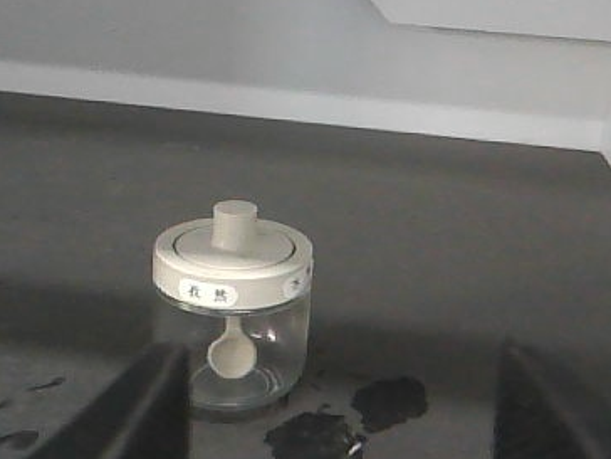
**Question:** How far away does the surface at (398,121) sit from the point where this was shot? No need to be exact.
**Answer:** Estimated at 968 millimeters.

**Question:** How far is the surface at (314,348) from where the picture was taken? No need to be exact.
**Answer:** The surface at (314,348) sits about 498 millimeters away.

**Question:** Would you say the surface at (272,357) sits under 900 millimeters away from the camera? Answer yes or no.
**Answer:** yes

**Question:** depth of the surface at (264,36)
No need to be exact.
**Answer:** Looks like 956 millimeters.

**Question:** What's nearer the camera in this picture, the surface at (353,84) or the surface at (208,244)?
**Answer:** That's the surface at (208,244).

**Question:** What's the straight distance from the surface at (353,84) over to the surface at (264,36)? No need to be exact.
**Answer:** ~117 millimeters

